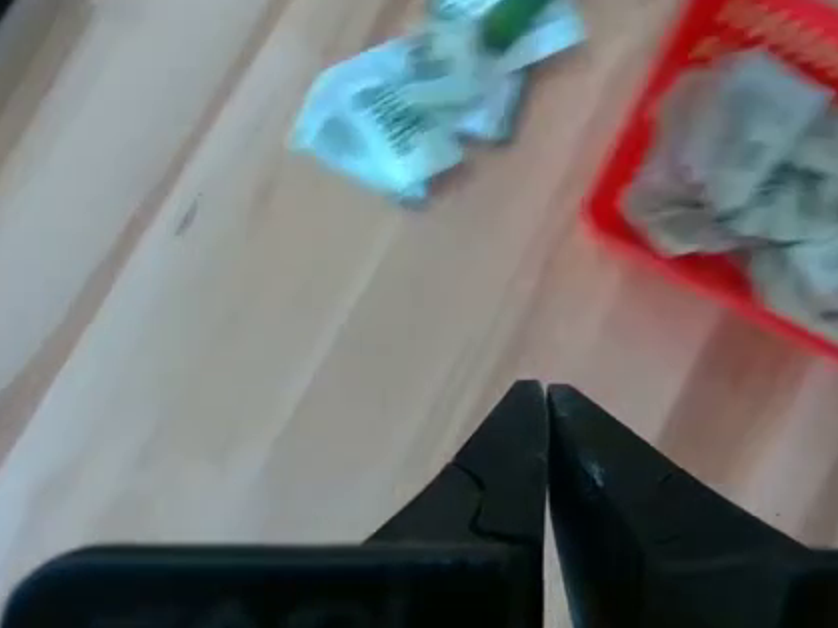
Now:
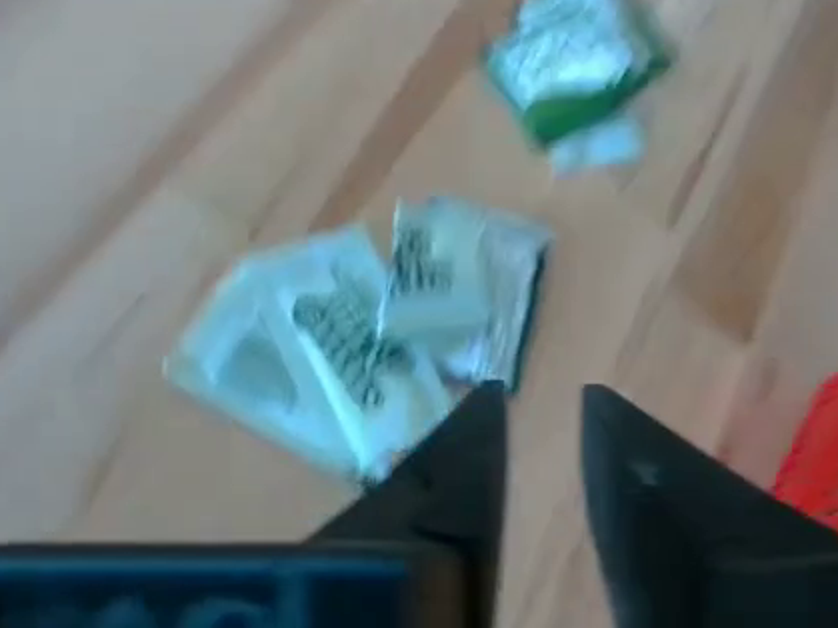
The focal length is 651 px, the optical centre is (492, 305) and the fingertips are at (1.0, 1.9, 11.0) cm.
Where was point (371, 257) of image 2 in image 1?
[401, 58]
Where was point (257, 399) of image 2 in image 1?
[340, 153]
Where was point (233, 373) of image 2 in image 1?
[325, 138]
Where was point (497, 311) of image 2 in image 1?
[489, 87]
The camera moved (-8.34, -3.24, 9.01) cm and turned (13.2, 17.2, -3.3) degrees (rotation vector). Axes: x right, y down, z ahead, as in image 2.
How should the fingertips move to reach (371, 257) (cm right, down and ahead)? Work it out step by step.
In image 1: (401, 58)
Lens distortion: small
With the camera's turn undone = (401, 58) rotated by (-13.2, -17.2, 3.3) degrees = (209, 195)
Shift in x = 209 - 371 = -162 px
Pixels from centre = 209 - 492 = -283 px
Depth = (focal length * move right - pixels from centre * move ahead) / shift = (651 * (-8.34) - (-283) * 9.01) / (-162) = (-5429.34 - (-2549.83)) / (-162) = -2879.51 / (-162) = 17.8 cm
Right of the camera = (x - centre x) * depth / focal length = (371 - 492) * 17.8 / 651 = -3.3 cm
Down from the camera = (y - centre y) * depth / focal length = (257 - 305) * 17.8 / 651 = -1.3 cm
Offset = (right, down, depth) - fingertips = (-3.3, -1.3, 17.8) - (1.0, 1.9, 11.0) = (-4.3, -3.2, 6.8) cm
Between the fingers? no
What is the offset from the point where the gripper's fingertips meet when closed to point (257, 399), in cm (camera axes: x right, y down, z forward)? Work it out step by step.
In image 1: (340, 153)
Lens distortion: small
With the camera's turn undone = (340, 153) rotated by (-13.2, -17.2, 3.3) degrees = (125, 282)
Shift in x = 125 - 257 = -132 px
Pixels from centre = 125 - 492 = -367 px
Depth = (focal length * move right - pixels from centre * move ahead) / shift = (651 * (-8.34) - (-367) * 9.01) / (-132) = (-5429.34 - (-3306.67)) / (-132) = -2122.67 / (-132) = 16.1 cm
Right of the camera = (x - centre x) * depth / focal length = (257 - 492) * 16.1 / 651 = -5.8 cm
Down from the camera = (y - centre y) * depth / focal length = (399 - 305) * 16.1 / 651 = 2.3 cm
Offset = (right, down, depth) - fingertips = (-5.8, 2.3, 16.1) - (1.0, 1.9, 11.0) = (-6.8, 0.4, 5.1) cm
Between the fingers? no
